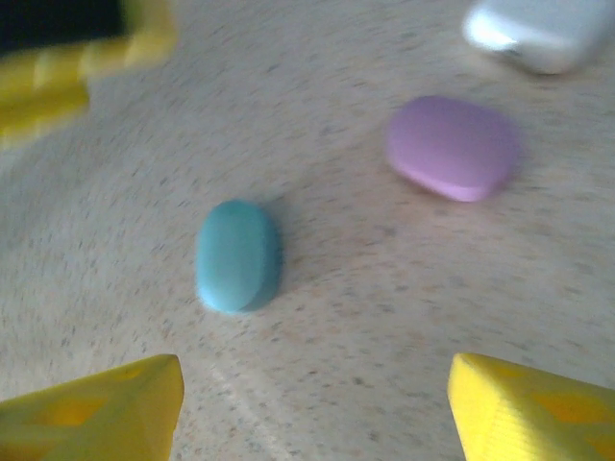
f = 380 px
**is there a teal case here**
Yes.

